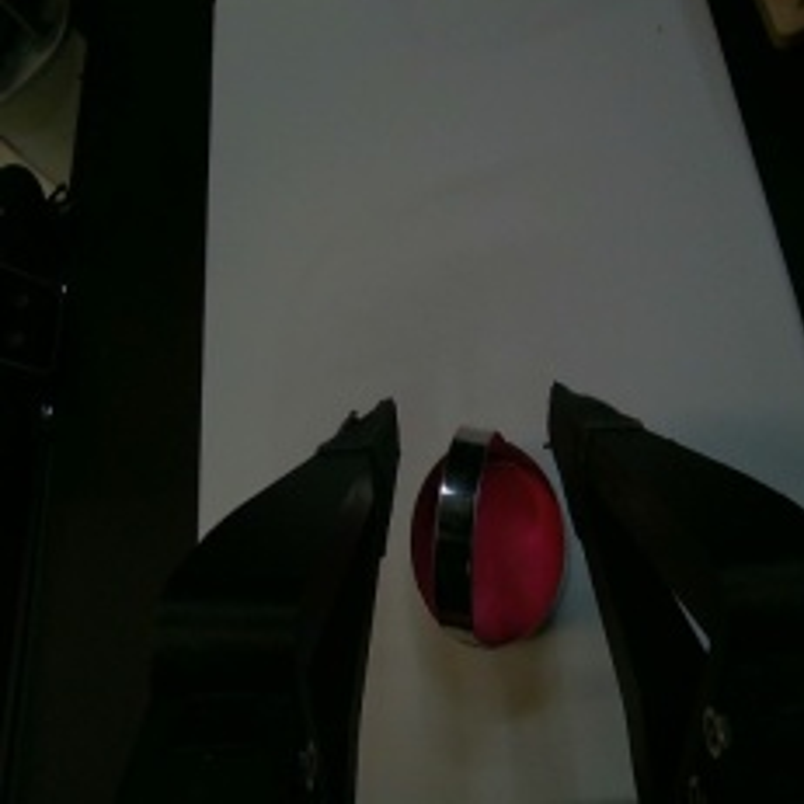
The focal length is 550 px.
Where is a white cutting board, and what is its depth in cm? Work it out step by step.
Position in the image: (509, 168)
Edge pixels: (202, 449), (786, 276)
Apparent size = √((786 − 202)² + (449 − 276)²) = 609 px
Physical size ≈ 25.0 cm
Distance from the camera = focal length × physical size / apparent size = 550 × 25.0 / 609 = 22.6 cm
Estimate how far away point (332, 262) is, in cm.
25.7
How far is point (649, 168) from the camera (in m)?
0.221
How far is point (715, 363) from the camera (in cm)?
19.5
